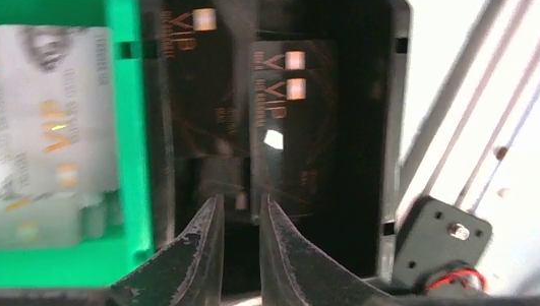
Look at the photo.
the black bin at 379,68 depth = 21.1 cm
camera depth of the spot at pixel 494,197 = 33.8 cm
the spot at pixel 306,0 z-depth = 25.5 cm
